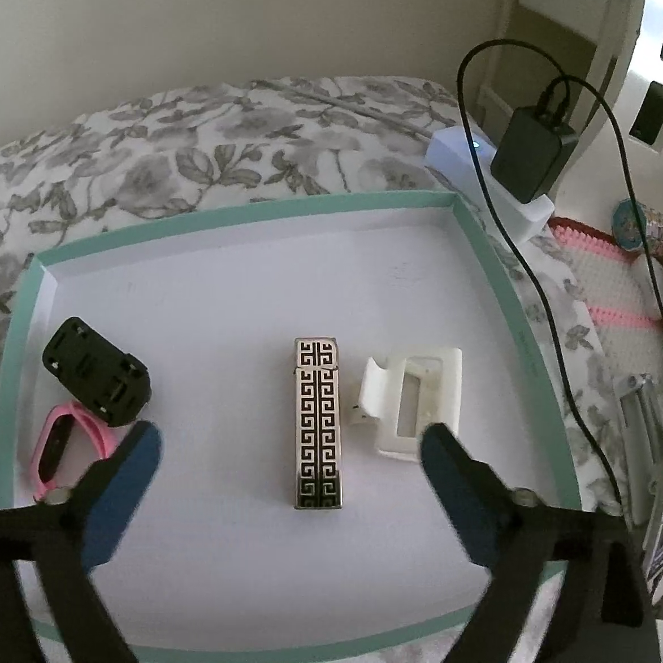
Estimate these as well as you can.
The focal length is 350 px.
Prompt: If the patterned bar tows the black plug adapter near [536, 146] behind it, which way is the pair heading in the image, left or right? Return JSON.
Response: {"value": "left"}

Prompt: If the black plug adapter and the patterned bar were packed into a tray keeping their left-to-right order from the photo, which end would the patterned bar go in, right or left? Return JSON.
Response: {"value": "left"}

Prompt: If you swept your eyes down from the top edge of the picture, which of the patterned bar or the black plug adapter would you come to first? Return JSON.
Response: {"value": "the black plug adapter"}

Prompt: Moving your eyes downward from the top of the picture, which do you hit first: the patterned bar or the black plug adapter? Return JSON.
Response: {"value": "the black plug adapter"}

